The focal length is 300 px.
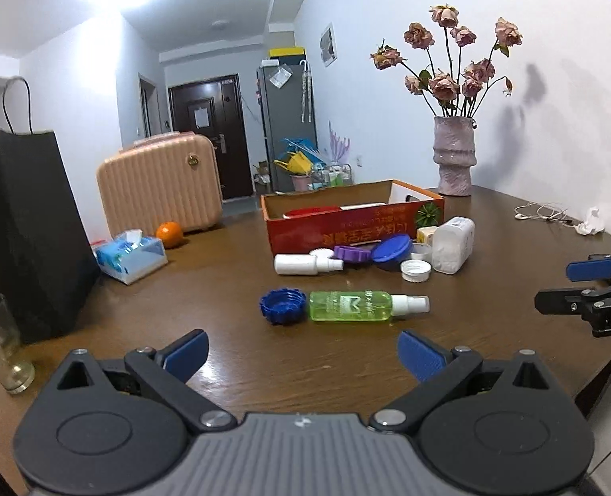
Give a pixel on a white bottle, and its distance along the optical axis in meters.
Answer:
(302, 264), 0.424 meters

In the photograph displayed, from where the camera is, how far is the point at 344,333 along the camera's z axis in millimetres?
302

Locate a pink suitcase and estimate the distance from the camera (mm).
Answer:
(158, 187), 637 mm

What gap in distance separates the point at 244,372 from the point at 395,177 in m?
1.591

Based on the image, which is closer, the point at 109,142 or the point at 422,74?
the point at 422,74

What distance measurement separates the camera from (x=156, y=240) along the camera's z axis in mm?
514

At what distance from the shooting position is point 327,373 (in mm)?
251

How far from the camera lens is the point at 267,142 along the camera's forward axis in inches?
124.71

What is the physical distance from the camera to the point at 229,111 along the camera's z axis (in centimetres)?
444.7

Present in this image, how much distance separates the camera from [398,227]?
1.670ft

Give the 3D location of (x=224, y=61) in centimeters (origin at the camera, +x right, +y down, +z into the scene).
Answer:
(-133.0, -308.5, 408.7)

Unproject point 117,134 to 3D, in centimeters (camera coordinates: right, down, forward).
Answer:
(-178.7, -109.8, 229.3)

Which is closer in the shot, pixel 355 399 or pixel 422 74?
pixel 355 399

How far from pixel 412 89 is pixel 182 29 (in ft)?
12.719

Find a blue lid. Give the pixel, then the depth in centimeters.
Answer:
(394, 251), 41.0 centimeters

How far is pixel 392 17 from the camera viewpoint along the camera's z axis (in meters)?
1.162

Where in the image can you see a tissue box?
(130, 257)

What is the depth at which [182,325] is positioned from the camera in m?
0.341

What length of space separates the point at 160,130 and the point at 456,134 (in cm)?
430.3

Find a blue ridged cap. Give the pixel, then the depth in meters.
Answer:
(284, 306), 0.336 meters

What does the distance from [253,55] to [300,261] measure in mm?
4992

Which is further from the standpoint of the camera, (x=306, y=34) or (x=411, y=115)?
(x=306, y=34)

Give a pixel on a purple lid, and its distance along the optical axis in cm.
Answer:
(352,253), 42.7 cm
